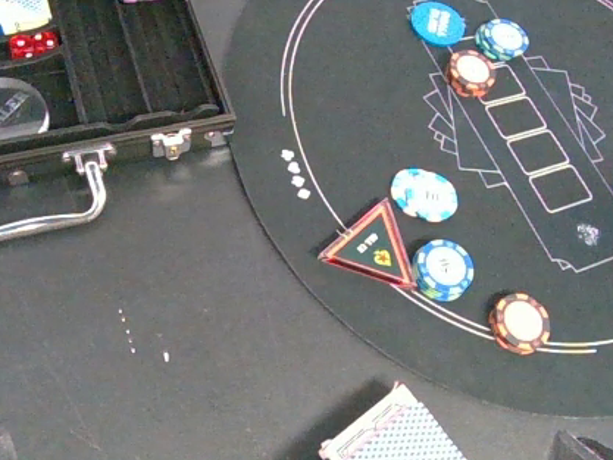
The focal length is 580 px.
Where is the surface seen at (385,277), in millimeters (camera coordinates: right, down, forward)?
(54, 33, 398)

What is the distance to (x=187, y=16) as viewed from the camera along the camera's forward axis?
439 mm

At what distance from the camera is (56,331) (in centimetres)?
34.2

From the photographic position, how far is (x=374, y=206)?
42.6cm

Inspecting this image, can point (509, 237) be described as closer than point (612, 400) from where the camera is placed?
No

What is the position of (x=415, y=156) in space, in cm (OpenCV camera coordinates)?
(8.3, -5.6, 45.4)

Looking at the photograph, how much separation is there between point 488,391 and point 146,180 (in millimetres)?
273

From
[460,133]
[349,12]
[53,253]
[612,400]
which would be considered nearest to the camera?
[53,253]

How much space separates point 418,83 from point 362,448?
305 mm

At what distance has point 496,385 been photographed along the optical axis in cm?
38.3

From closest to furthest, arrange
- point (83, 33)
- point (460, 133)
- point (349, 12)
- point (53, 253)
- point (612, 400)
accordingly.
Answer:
point (53, 253) < point (612, 400) < point (83, 33) < point (460, 133) < point (349, 12)

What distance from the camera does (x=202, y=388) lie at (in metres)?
0.345

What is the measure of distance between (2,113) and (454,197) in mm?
326

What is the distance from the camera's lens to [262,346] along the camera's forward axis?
0.365 m

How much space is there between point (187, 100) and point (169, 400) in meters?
0.214

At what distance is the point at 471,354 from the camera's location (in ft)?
1.275

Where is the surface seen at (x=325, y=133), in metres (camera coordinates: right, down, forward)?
(0.014, -0.073, 0.447)

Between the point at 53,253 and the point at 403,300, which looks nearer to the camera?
the point at 53,253

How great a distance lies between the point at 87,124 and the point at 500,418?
1.080 feet

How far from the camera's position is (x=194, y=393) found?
34.3 centimetres

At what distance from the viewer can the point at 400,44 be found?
0.505 meters

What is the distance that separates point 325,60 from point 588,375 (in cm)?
30.8

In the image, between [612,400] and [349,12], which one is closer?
[612,400]
